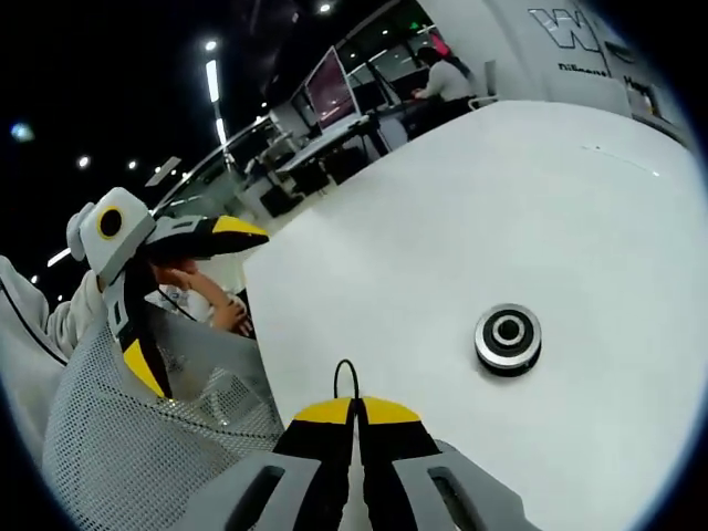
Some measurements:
camera depth of pixel column 438, row 418: 114 mm
sensor-to-pixel column 474, row 198 distance: 245 mm
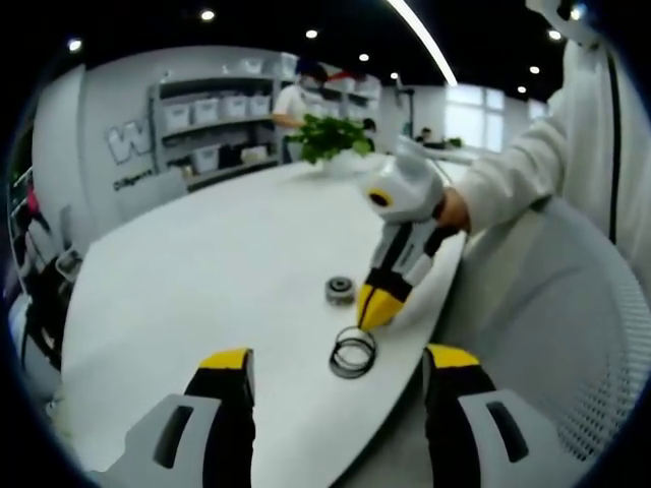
camera depth of pixel column 159, row 316: 244 mm
sensor-to-pixel column 450, row 239 distance: 418 mm
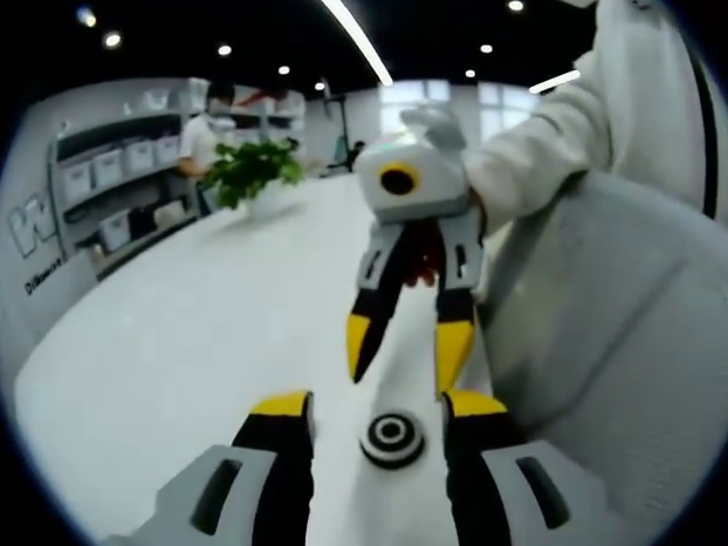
camera depth of pixel column 417, row 395: 183 mm
sensor-to-pixel column 554, row 363 distance: 155 mm
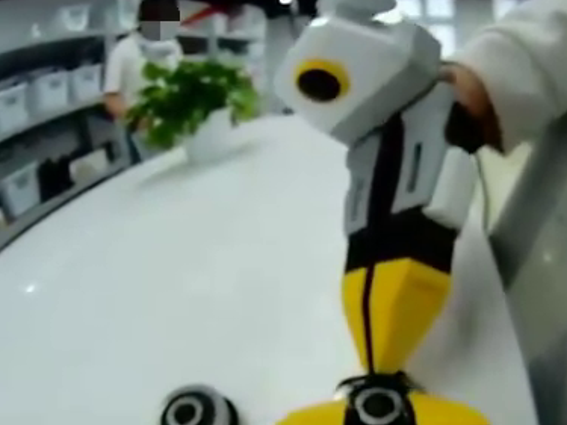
camera depth of pixel column 428, row 49: 136 mm
sensor-to-pixel column 161, row 321 distance: 235 mm
